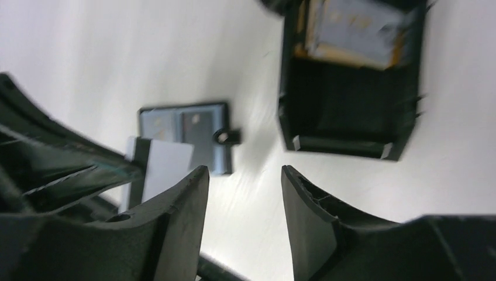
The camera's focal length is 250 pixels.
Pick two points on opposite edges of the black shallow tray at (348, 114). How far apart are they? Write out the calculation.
Real span: about 12.5 cm
Edges: (281, 70), (418, 80)
Apparent span = sqrt((418 - 281)^2 + (80 - 70)^2) = 137 px
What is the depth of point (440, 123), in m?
0.271
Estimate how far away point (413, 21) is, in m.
0.229
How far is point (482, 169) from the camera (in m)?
0.262
